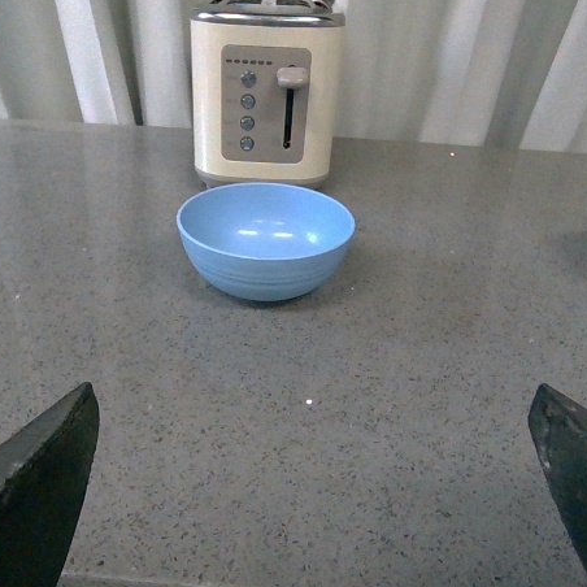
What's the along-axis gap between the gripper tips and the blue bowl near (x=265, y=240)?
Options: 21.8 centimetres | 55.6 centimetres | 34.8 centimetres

34.8 centimetres

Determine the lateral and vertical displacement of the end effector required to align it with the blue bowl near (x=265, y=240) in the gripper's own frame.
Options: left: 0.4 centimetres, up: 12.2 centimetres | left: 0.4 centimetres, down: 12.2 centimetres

left: 0.4 centimetres, down: 12.2 centimetres

